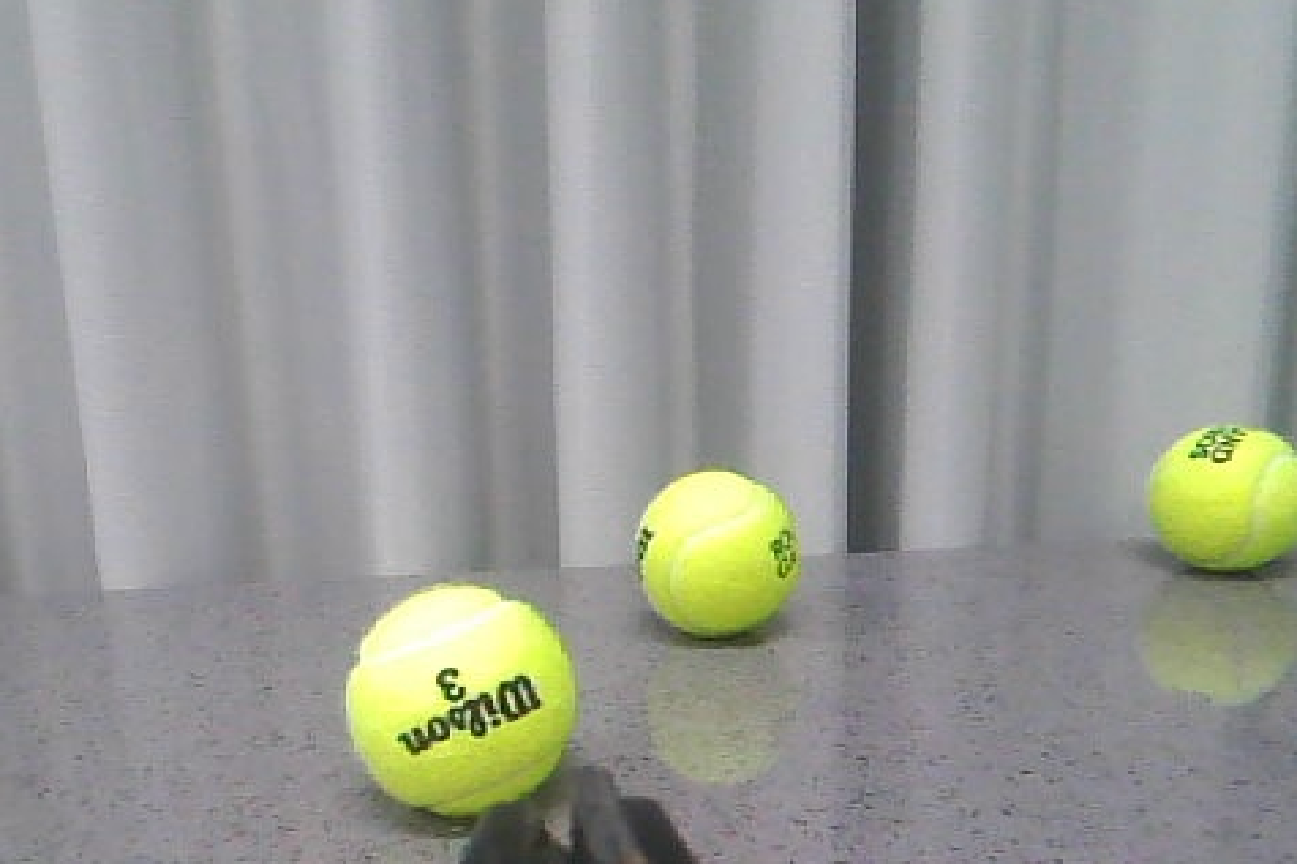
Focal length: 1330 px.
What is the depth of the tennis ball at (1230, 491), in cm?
58.7
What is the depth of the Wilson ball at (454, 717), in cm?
38.8
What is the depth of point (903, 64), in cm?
63.8
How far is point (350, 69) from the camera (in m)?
0.615
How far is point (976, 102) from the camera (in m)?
0.630
